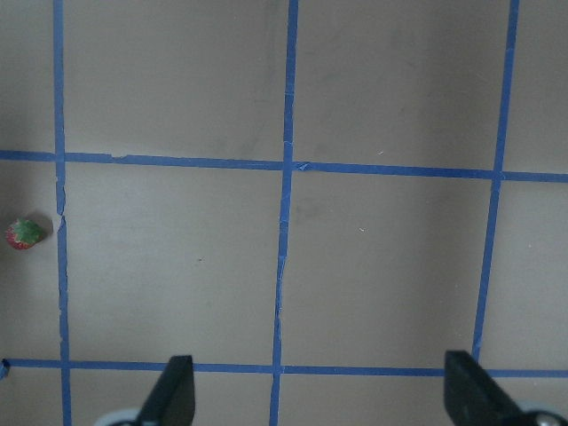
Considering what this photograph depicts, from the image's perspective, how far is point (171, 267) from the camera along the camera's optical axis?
0.460m

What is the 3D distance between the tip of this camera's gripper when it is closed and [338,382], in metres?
0.361

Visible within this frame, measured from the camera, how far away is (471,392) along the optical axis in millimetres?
124

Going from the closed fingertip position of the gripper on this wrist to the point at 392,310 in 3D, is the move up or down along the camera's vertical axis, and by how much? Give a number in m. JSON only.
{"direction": "down", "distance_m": 0.053}

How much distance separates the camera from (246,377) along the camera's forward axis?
483 millimetres

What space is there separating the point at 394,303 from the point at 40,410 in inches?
16.97

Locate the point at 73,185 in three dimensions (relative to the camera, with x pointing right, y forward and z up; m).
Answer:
(-0.228, 0.442, 0.031)

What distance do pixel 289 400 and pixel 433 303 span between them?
8.04 inches

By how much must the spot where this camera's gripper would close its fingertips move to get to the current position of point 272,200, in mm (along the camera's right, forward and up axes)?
(-26, 292, 73)

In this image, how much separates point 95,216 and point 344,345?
0.317 metres

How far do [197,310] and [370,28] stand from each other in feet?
1.177

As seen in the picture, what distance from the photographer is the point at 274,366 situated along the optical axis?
482mm

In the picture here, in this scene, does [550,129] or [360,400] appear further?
[360,400]

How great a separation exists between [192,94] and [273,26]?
11.0cm

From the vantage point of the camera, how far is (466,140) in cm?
45.2

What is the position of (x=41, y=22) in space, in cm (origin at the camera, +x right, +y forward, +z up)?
(-24.8, 41.6, 19.5)

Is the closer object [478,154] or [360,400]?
[478,154]

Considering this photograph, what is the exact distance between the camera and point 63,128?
432mm

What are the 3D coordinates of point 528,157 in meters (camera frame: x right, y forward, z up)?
(0.270, 0.457, 0.063)

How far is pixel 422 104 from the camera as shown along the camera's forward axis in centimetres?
44.4

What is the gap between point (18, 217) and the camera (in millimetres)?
444

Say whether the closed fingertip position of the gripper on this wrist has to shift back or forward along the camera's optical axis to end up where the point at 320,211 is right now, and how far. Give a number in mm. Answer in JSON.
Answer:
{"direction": "forward", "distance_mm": 296}

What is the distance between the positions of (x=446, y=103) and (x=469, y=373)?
14.89 inches

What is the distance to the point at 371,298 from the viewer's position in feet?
1.557

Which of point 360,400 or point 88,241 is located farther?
point 360,400
